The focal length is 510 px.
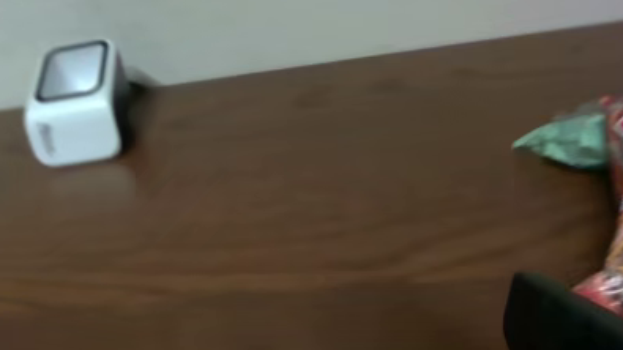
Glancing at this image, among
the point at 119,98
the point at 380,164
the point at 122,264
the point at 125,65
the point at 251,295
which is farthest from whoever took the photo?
the point at 125,65

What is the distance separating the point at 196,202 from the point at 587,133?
282mm

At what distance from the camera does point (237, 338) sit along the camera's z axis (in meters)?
0.298

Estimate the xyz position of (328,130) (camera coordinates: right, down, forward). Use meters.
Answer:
(0.014, -0.041, 0.474)

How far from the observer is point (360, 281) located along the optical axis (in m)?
0.327

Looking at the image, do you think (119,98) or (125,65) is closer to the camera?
(119,98)

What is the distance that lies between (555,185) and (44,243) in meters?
0.379

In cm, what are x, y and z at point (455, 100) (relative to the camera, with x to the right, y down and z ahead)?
(13.1, -7.0, 49.7)

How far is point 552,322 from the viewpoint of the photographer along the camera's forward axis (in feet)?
0.291

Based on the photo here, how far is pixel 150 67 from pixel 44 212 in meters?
0.230

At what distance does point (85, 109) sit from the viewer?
432 mm

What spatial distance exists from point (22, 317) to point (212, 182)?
0.175 meters

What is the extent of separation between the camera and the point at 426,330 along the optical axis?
29.5 cm

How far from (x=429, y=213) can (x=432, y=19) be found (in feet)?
0.919

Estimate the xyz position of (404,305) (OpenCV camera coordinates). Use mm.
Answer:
(52, 74, 309)

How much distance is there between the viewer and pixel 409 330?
11.65 inches

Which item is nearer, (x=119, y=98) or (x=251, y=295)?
(x=251, y=295)

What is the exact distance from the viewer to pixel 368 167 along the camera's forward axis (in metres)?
0.423

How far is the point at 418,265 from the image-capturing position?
333mm

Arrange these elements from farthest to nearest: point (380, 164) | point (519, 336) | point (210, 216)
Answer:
point (380, 164) > point (210, 216) > point (519, 336)

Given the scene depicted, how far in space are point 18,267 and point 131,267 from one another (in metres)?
0.093

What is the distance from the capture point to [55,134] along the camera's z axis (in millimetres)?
440

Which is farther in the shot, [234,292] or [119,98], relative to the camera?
[119,98]
